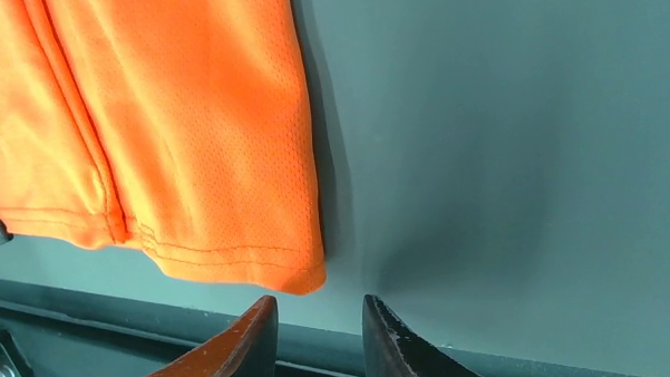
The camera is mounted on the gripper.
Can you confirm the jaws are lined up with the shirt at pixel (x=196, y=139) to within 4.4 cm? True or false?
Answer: false
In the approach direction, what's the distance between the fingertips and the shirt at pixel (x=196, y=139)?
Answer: 0.035 m.
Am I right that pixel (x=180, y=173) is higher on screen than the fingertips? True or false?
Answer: True.
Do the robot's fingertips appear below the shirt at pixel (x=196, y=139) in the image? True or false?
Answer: True.
